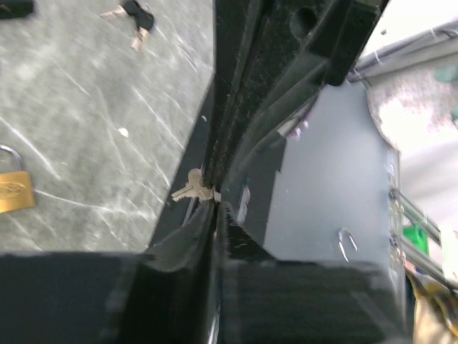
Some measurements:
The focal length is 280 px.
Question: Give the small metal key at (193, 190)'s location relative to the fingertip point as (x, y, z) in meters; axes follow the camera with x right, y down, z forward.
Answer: (-0.011, -0.009, -0.009)

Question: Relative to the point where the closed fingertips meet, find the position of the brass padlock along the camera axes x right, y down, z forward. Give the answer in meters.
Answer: (-0.166, -0.005, 0.077)

